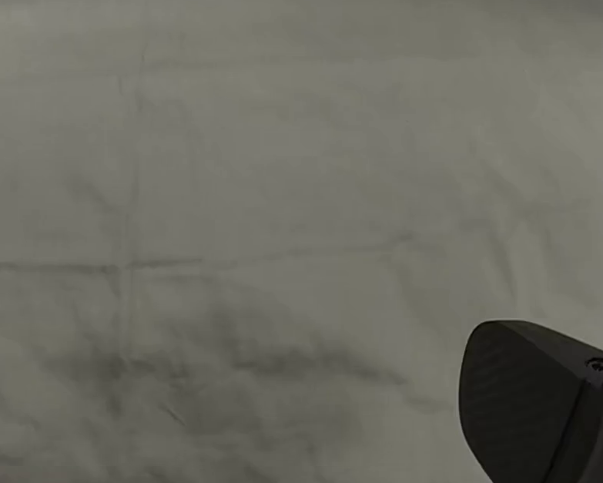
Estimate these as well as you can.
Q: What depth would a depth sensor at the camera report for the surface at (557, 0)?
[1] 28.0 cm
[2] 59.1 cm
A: [2]
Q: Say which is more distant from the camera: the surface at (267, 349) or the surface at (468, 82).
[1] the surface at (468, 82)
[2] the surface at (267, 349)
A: [1]
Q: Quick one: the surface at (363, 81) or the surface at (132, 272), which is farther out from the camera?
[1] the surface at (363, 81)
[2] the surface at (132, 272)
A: [1]
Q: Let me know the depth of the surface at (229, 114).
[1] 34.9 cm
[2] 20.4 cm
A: [1]
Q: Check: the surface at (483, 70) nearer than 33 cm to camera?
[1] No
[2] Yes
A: [1]
